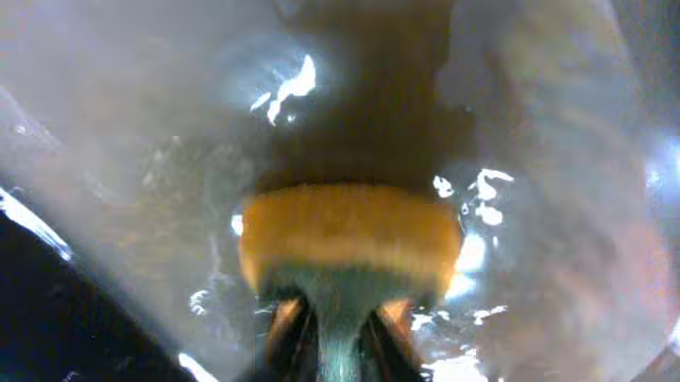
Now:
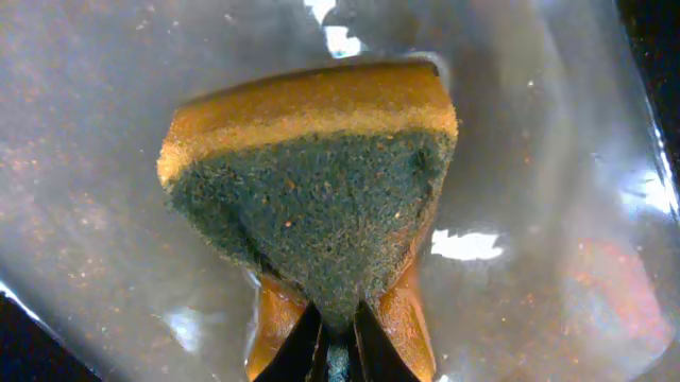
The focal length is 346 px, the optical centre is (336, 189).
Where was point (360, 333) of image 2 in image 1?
on the gripper
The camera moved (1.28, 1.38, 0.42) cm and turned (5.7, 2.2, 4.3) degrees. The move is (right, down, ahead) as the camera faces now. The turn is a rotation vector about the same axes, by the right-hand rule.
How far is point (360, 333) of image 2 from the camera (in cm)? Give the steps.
Match in image 1: it moves with the camera, so can't triangulate
Estimated depth ≈ 6.9 cm
